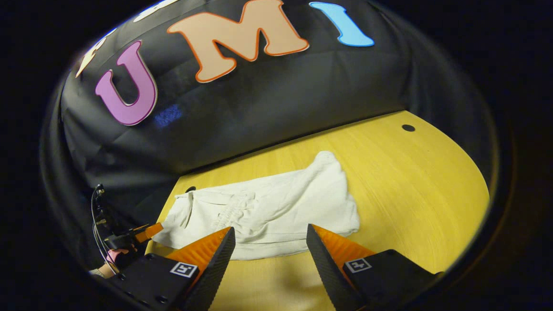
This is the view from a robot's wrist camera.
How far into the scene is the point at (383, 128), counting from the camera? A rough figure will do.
The camera is 45 centimeters from the point at (383, 128).

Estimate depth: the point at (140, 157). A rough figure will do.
Roughly 48 centimeters.

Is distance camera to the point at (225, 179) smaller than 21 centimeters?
no

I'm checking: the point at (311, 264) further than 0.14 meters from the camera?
yes

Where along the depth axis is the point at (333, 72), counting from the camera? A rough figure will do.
Around 42 centimeters.

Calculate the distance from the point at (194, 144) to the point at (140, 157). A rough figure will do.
That's roughly 30 centimeters.

